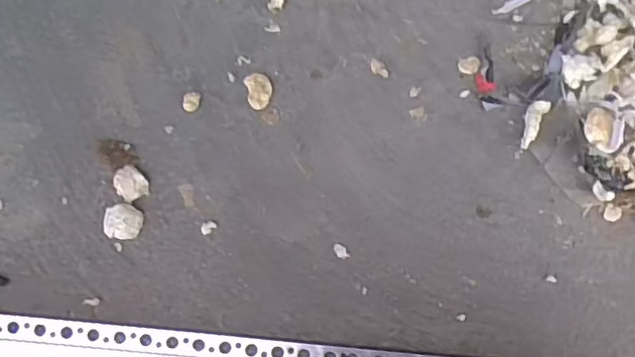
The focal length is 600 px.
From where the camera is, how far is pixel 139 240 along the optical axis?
0.469 meters

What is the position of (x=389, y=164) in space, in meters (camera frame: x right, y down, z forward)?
(0.060, -0.011, 0.500)

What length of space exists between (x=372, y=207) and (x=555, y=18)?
0.244 m

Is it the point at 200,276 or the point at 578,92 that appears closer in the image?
the point at 200,276

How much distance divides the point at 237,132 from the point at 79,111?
0.132m

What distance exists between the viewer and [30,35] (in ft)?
1.676

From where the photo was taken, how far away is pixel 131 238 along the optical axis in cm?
46.8

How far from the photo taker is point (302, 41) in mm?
529

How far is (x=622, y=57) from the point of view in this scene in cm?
52.1

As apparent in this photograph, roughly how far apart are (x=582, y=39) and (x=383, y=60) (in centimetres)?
17.7

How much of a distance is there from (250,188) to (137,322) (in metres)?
0.134

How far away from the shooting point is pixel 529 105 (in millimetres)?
512

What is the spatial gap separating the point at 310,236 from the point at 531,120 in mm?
210

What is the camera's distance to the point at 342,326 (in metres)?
0.460

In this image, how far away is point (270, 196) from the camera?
0.488 meters

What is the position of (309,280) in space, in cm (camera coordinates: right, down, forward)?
(-0.6, 8.0, 47.1)

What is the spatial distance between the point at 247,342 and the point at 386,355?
10.6 cm

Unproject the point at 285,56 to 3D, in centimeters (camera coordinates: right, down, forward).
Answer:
(-2.8, -10.6, 52.3)

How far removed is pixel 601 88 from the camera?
20.33 inches
